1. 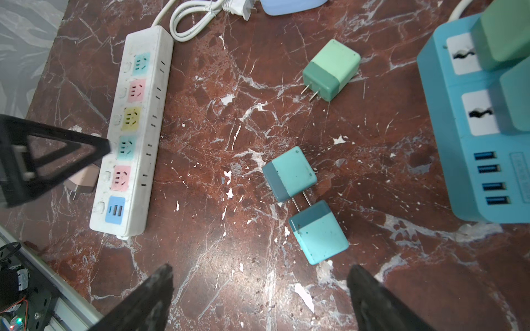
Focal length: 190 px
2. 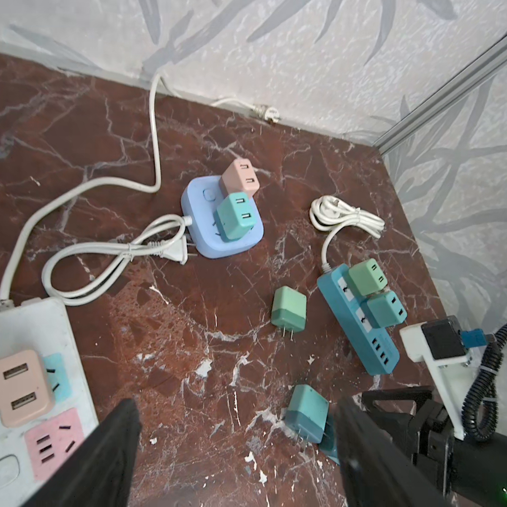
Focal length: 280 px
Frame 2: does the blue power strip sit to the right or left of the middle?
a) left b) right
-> b) right
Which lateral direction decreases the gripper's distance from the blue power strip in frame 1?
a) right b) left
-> a) right
